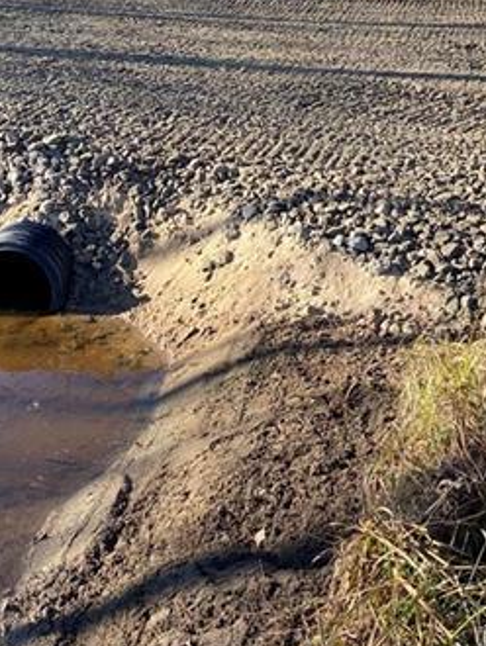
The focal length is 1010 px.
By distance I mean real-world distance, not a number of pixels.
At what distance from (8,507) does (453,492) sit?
199 cm

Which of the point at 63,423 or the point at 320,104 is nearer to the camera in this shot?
the point at 63,423

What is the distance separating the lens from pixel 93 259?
229 inches

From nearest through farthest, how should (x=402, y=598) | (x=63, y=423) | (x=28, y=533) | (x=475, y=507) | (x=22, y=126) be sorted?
(x=402, y=598), (x=475, y=507), (x=28, y=533), (x=63, y=423), (x=22, y=126)

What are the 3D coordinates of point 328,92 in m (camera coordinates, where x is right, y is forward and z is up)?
(0.68, 7.89, 1.83)

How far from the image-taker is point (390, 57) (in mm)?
9428

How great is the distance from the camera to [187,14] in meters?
11.9

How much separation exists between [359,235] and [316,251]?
232 millimetres

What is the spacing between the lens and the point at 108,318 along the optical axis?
5634mm

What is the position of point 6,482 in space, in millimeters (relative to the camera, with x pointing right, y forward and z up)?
(-996, 4342, -661)

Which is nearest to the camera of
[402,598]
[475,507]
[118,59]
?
[402,598]

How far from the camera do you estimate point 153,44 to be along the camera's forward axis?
9.86 meters

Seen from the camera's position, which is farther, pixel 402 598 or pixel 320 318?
pixel 320 318

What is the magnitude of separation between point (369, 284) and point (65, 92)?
3.82m

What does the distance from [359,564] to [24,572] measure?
1.57 m

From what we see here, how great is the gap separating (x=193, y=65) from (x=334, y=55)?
4.89 ft

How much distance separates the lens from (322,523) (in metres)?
3.34

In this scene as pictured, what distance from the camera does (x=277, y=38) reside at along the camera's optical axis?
411 inches

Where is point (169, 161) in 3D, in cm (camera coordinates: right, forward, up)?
(-45, 613, 100)

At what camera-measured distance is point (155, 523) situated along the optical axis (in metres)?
3.70

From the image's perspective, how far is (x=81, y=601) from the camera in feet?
11.2

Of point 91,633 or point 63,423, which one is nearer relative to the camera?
point 91,633

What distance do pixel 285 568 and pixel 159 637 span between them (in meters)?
0.42
